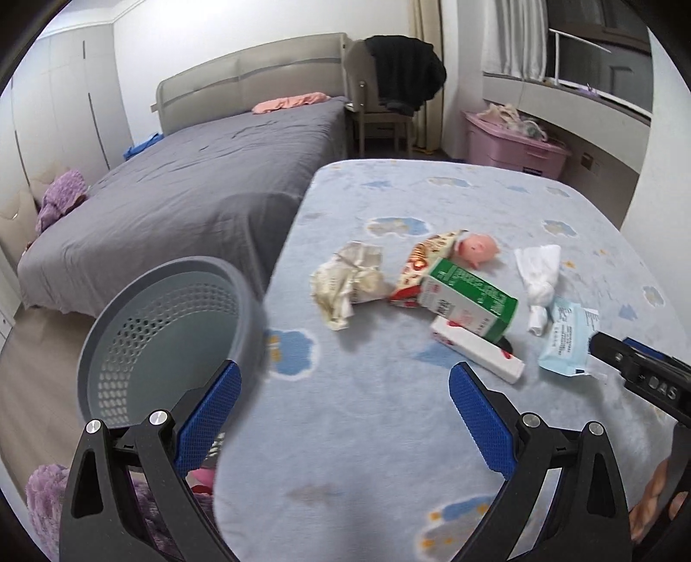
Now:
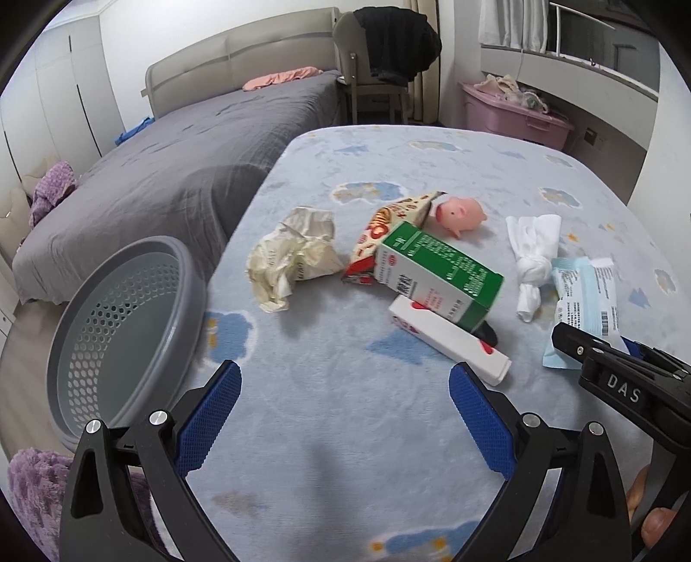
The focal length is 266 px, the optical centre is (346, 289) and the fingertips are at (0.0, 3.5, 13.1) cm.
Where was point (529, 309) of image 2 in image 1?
[540, 325]
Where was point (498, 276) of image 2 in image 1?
[513, 300]
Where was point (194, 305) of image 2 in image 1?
[255, 324]
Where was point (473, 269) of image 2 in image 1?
[496, 295]
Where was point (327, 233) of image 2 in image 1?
[377, 264]
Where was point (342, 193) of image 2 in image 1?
[375, 227]
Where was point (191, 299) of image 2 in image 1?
[252, 318]
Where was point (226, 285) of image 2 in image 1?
[281, 306]
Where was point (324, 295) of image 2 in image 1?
[375, 316]
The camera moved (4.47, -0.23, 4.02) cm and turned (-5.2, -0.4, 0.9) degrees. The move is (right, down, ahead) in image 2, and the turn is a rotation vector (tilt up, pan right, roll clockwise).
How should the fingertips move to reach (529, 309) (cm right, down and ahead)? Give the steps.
In image 1: (540, 325)
Lens distortion: too large to triangulate
Estimated depth ≈ 16.7 cm
Right of the camera ≈ 14.0 cm
Down from the camera ≈ 1.5 cm
Offset = (right, down, depth) − fingertips = (14.0, 1.5, 16.7) − (0.0, 3.5, 13.1) = (14.0, -2.0, 3.6) cm
Is that point where the fingertips would close? no
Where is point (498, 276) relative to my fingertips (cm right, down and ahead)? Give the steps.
In image 1: (513, 300)
Lens distortion: too large to triangulate
Estimated depth ≈ 14.4 cm
Right of the camera ≈ 9.4 cm
Down from the camera ≈ -0.8 cm
Offset = (right, down, depth) − fingertips = (9.4, -0.8, 14.4) − (0.0, 3.5, 13.1) = (9.4, -4.3, 1.3) cm
Is that point where the fingertips would close? no
